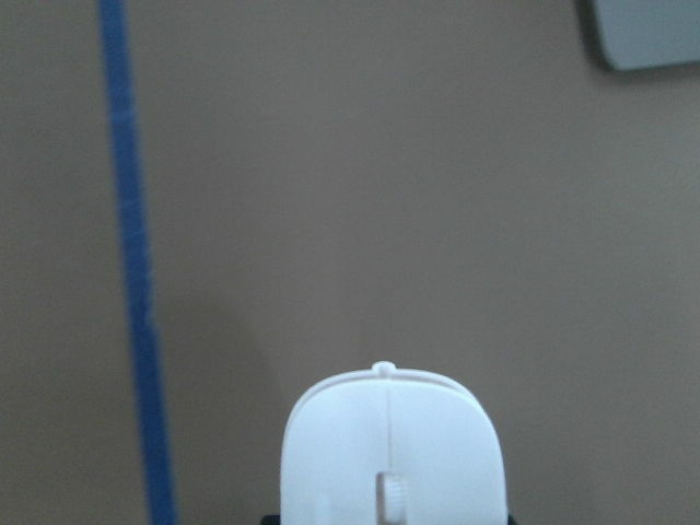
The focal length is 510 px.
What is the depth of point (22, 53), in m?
0.19
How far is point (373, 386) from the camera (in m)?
0.13
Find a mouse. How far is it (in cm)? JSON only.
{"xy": [389, 445], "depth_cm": 13.1}
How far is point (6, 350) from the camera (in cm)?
18.6
